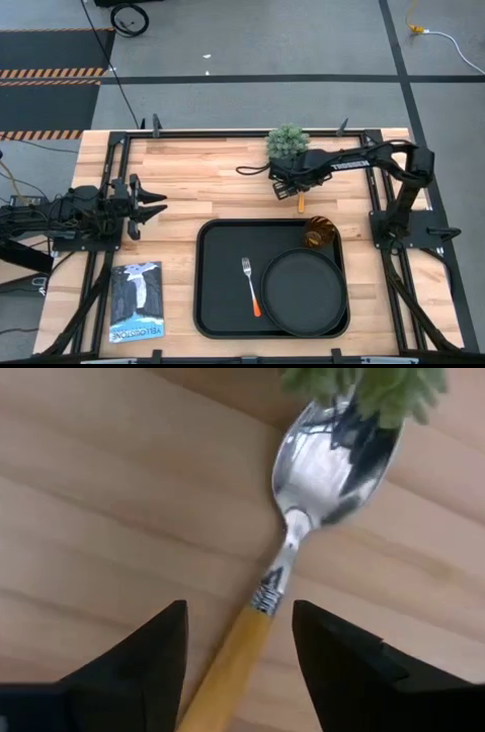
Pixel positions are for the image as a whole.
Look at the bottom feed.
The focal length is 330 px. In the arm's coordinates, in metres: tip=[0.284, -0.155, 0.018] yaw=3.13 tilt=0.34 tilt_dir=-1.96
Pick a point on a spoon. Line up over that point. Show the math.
Spoon: at (326, 468)
Where the gripper would land: (231, 596)
Offset right in the image ≈ 0.034 m
Offset up in the image ≈ 0.050 m
Image right, in the arm's axes = (cos(yaw), sin(yaw)) = (cos(3.13), sin(3.13)) = (-1.000, 0.012)
Image up, in the arm's axes = (-sin(yaw), cos(yaw)) = (-0.012, -1.000)
Move = offset right × image right + offset up × image up = 0.034 × (-1.000, 0.012) + 0.050 × (-0.012, -1.000) = (-0.035, -0.050) m
Target = tip + move = (0.284, -0.155) + (-0.035, -0.050) = (0.249, -0.205) m
Distance to move = √((-0.035)² + (-0.050)²) = 0.061 m
Lined up before the move (within 0.02 m)? 0.061 ≥ 0.02, so no
